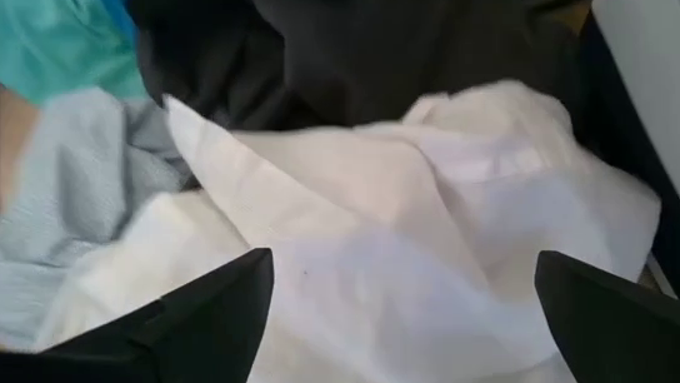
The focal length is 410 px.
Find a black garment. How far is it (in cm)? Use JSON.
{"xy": [331, 60], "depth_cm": 20.6}
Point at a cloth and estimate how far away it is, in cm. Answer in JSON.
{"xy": [101, 160], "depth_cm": 29.3}
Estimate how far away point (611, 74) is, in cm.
24.2
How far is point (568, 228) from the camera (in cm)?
18.8
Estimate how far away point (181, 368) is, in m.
0.061
